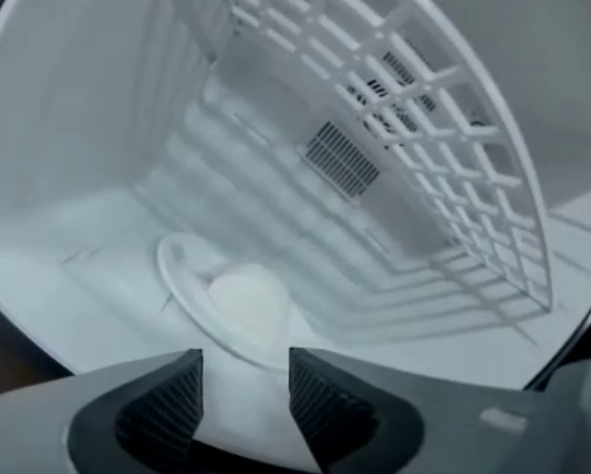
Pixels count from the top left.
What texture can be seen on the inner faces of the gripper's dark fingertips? They are covered in raised parallel ridges.
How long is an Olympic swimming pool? 50 metres
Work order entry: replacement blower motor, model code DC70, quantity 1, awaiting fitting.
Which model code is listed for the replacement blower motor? DC70
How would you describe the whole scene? The view looks into a mostly white interior with slatted openings in the far wall and a white lattice panel at the upper right. A pale rounded item rests beside a curved white rim near the middle. Two dark-tipped gripper fingers reach in from the bottom.
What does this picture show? A two-fingered gripper points into a pale enclosed space where a whitish rounded object sits by a curved rim.
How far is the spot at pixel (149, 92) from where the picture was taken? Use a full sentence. Measured from the camera, the spot at pixel (149, 92) is 14.0 cm away.
